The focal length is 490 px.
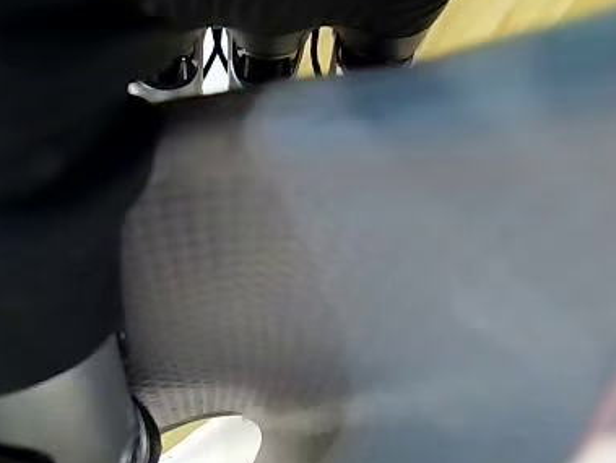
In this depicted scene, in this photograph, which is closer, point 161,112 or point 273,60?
point 161,112

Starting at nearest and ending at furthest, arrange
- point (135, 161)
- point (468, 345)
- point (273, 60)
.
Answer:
point (135, 161) < point (468, 345) < point (273, 60)

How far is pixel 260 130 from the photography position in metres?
0.072

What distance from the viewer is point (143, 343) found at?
8.0cm

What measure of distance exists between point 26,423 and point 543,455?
7.4cm

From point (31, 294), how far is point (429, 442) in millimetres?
65

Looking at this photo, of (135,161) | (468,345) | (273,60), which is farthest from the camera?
(273,60)

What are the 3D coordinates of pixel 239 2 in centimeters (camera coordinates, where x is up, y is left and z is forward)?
(3.2, 0.9, 6.7)

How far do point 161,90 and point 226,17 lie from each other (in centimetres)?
4.8

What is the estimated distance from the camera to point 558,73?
0.248 feet

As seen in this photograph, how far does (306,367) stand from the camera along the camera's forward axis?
0.089m

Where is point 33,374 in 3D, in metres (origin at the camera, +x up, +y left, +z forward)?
(-0.020, 0.037, 0.062)

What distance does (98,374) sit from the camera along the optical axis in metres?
0.070

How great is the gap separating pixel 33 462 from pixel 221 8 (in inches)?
2.82

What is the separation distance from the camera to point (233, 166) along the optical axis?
0.071 m

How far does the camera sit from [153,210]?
2.73 inches

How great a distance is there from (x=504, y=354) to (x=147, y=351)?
0.056 meters

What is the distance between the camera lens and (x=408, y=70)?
0.263ft

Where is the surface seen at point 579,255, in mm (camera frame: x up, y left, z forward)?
(-3, -39, 82)

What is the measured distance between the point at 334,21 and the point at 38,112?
49 millimetres

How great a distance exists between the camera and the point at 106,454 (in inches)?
2.95

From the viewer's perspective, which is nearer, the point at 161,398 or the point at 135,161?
the point at 135,161
